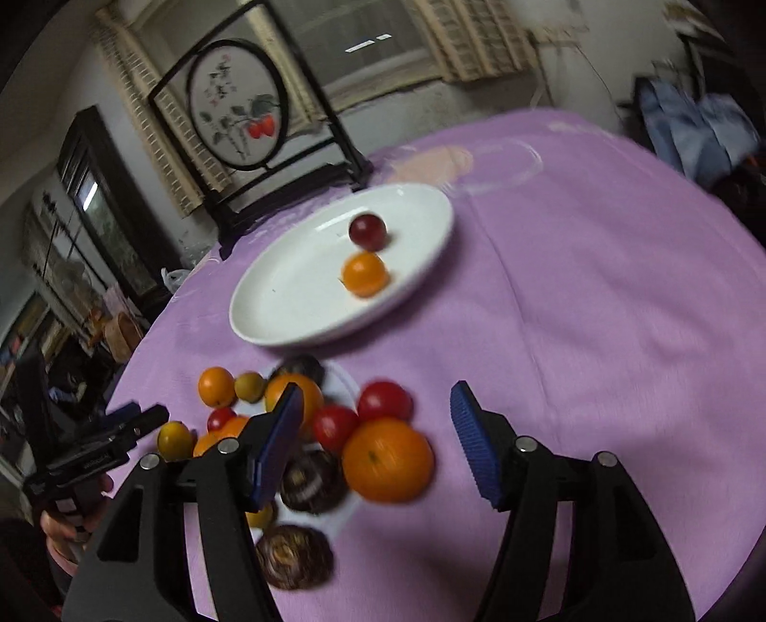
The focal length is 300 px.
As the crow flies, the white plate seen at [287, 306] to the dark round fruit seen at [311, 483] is 8.1 inches.
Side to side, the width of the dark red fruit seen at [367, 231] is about 1.6 inches.
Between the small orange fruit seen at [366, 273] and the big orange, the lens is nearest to the big orange.
